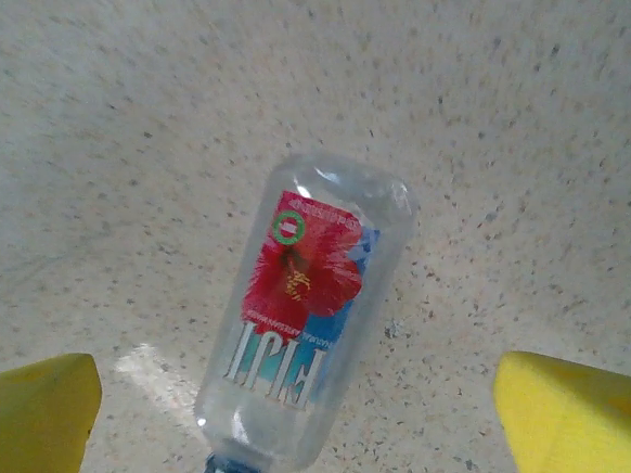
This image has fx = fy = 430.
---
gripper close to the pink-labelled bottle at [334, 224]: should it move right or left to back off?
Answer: left
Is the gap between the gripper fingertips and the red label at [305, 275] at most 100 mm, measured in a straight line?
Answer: yes
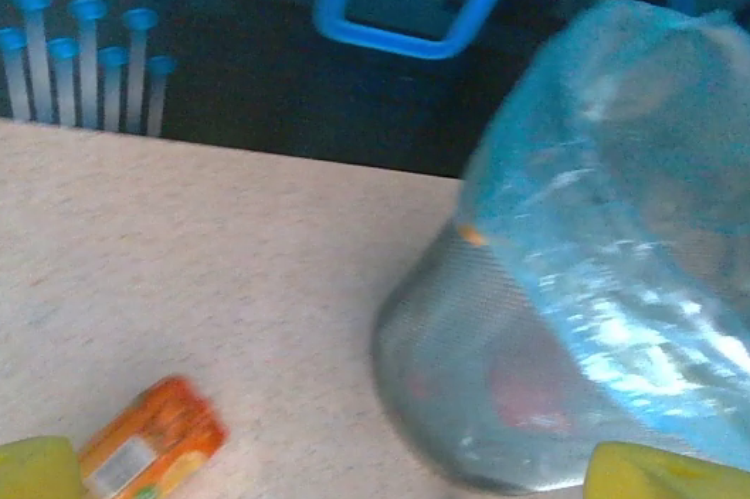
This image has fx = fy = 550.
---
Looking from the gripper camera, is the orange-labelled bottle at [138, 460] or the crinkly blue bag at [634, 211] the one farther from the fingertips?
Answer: orange-labelled bottle
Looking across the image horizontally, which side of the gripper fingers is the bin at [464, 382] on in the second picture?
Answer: right
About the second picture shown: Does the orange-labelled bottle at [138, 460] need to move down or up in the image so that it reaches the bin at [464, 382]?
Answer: up
